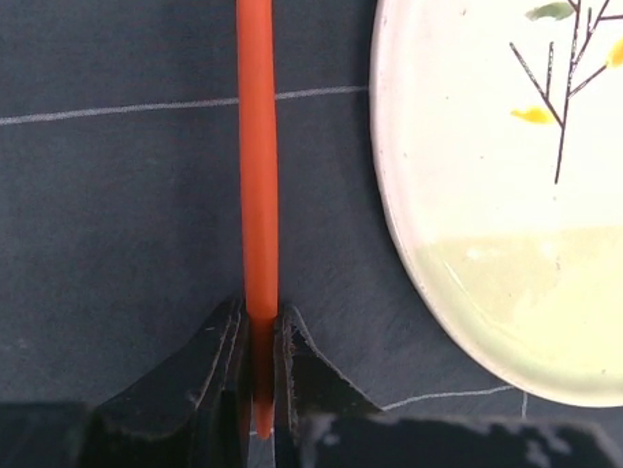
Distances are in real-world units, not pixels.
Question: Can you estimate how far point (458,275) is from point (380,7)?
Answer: 76 millimeters

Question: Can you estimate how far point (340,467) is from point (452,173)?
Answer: 127 millimeters

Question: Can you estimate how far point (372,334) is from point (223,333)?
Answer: 61 millimeters

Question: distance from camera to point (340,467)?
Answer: 31 millimeters

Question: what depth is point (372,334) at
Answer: 160 millimeters

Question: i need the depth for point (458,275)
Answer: 157 millimeters

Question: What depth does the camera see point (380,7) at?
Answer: 127 millimeters

